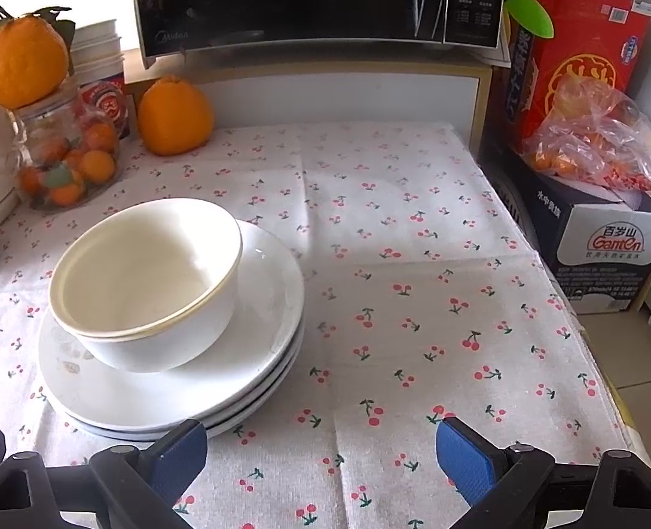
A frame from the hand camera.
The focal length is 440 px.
Estimate depth: point [466, 130]. Reply in plain English.
Answer:
Somewhere near 63.5 centimetres.
Compared to point [381, 363], how much farther from the lens is point [347, 245]? Reply in plain English.
Answer:
By about 9.6 centimetres.
I'd like to know the distance between point [381, 363] and point [190, 443]. Reply in plain English.
Answer:
About 18.9 centimetres apart.
